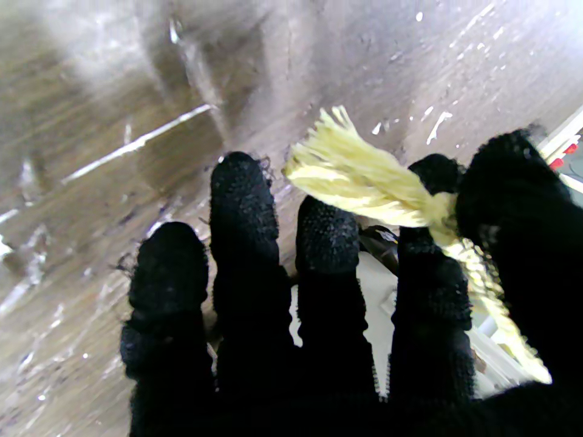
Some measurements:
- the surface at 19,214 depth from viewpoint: 4.2 inches
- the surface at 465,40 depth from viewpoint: 8.1 inches
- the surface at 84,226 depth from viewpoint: 4.9 inches
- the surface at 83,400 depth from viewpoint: 7.5 inches
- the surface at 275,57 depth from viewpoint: 5.1 inches
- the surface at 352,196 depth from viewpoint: 3.7 inches
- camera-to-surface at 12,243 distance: 4.3 inches
